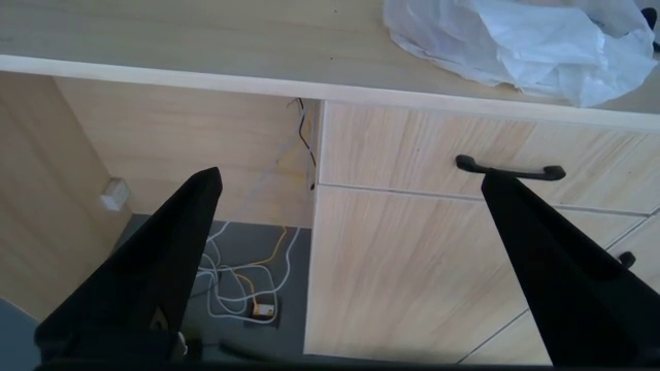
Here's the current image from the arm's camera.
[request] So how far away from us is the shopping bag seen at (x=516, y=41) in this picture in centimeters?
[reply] 28.6 cm
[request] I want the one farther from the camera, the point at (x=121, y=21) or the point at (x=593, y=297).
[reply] the point at (x=121, y=21)
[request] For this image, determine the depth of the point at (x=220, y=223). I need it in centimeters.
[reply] 130.7 cm
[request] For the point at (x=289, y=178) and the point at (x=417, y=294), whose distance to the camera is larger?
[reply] the point at (x=289, y=178)
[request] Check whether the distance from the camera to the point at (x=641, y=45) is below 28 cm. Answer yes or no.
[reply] no
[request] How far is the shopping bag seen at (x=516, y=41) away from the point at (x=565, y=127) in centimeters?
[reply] 13.9 cm
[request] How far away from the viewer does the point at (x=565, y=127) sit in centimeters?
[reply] 36.8 cm
